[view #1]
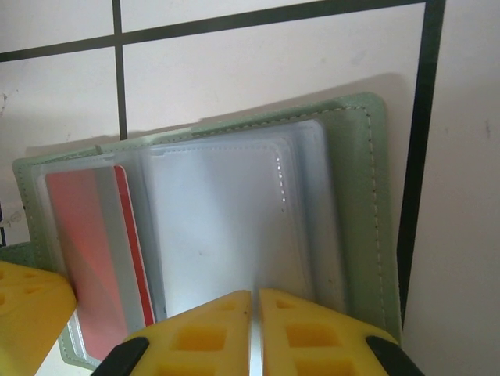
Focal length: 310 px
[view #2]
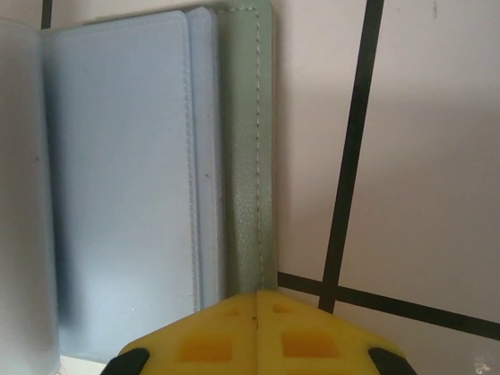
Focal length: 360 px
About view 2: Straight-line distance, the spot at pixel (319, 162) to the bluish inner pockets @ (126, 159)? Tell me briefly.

Estimated: 52 mm.

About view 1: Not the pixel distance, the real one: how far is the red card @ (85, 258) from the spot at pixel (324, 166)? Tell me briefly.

Straight line: 106 mm.

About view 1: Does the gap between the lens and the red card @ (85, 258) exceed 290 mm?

no

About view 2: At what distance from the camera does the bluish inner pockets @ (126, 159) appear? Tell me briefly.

97 mm, roughly.

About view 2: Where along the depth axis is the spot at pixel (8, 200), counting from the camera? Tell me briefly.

Close to 90 mm.

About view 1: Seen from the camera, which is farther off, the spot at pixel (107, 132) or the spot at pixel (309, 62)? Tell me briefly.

The spot at pixel (107, 132) sits farther back.

